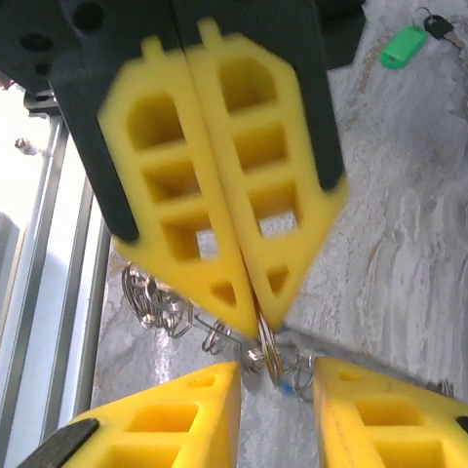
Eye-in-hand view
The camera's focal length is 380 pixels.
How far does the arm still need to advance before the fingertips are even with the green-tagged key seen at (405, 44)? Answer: approx. 27.0 cm
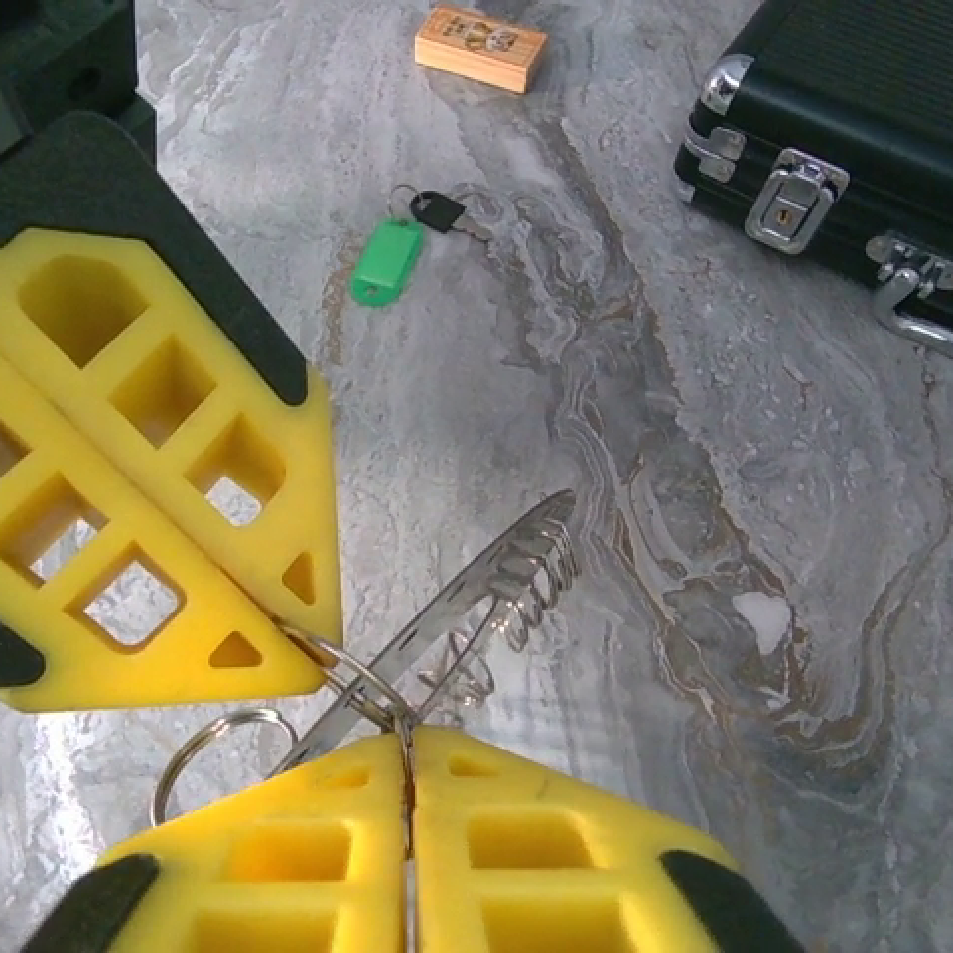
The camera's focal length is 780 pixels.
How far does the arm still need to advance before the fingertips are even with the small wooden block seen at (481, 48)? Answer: approx. 35.9 cm
